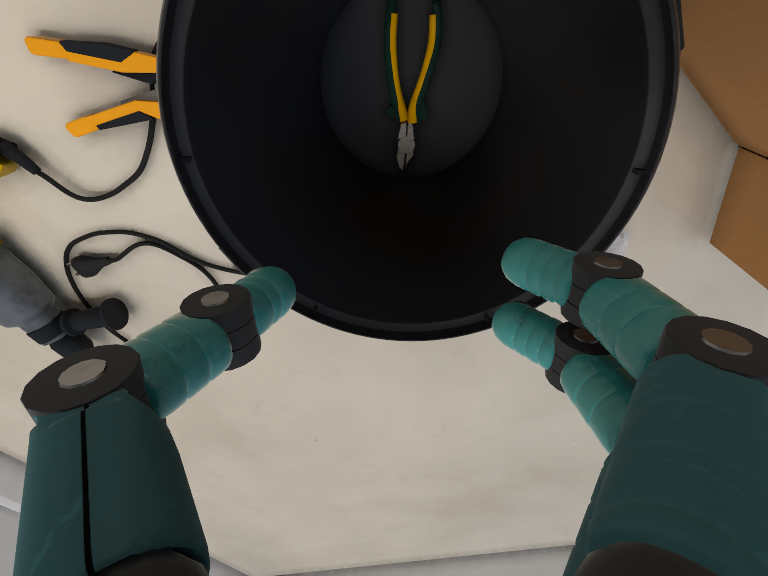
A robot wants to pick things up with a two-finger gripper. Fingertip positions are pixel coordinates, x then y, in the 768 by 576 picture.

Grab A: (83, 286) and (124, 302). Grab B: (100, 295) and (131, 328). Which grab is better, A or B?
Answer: B

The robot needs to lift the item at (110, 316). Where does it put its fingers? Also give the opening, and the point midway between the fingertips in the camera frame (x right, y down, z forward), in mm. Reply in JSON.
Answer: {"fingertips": [[96, 303], [135, 319]], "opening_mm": 63, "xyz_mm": [-456, 40, 634]}

